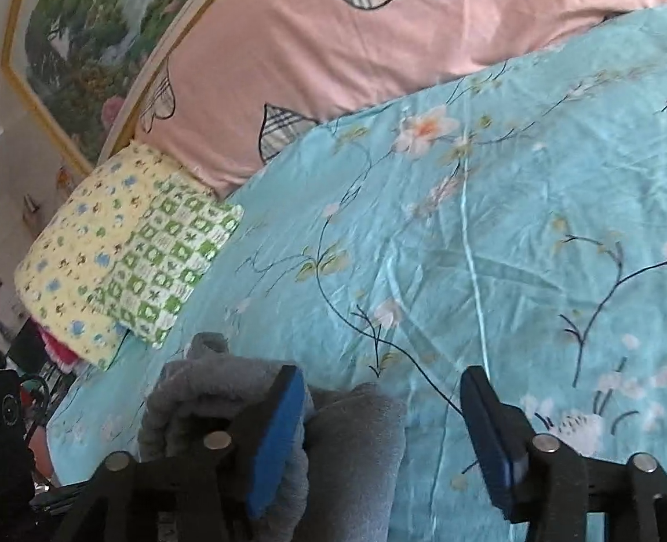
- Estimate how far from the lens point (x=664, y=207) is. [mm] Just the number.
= 137
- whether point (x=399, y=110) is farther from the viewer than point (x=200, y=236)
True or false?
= false
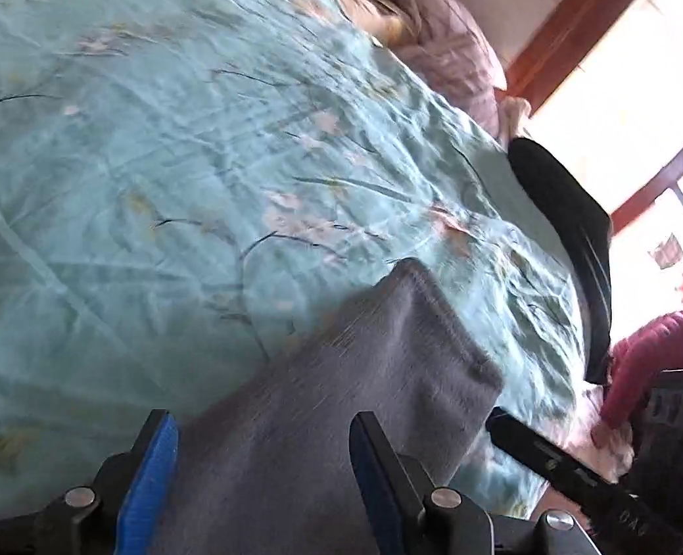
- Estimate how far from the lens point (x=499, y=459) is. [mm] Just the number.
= 253
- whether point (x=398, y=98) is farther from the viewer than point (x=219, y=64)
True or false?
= true
